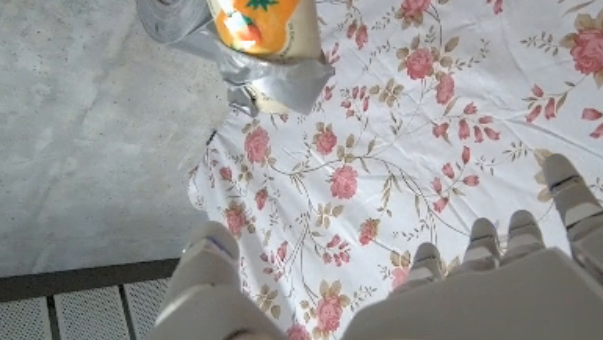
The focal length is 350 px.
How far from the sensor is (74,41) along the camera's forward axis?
82.4 cm

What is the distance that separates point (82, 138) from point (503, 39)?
3.248ft

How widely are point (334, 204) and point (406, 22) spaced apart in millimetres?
317

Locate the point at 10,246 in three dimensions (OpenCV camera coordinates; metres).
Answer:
(-0.810, 0.207, 1.188)

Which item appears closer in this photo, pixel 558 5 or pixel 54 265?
pixel 558 5

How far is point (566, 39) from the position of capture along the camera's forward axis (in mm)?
392

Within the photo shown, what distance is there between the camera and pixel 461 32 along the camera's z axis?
499mm

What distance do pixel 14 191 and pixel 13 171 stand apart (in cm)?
7.4

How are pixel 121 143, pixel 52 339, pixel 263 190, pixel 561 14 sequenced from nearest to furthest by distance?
pixel 561 14
pixel 263 190
pixel 121 143
pixel 52 339

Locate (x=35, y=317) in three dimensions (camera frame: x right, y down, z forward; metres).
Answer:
(-0.790, 0.419, 1.244)

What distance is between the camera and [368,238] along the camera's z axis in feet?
1.884

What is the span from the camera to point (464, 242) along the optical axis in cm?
45.5

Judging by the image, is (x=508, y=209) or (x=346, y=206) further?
(x=346, y=206)

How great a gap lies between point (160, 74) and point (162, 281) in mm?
880

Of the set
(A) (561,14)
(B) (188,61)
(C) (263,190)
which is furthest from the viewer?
(B) (188,61)

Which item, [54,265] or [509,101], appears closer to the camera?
[509,101]

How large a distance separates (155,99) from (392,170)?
2.275ft

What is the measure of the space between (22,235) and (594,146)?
140.0cm

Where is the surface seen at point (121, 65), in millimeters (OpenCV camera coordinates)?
(-391, -216, 898)

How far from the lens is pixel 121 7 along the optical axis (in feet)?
2.645

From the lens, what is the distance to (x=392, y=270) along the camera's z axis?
20.96 inches

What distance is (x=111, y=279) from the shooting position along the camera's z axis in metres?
1.438

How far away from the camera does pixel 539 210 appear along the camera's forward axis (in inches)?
15.36
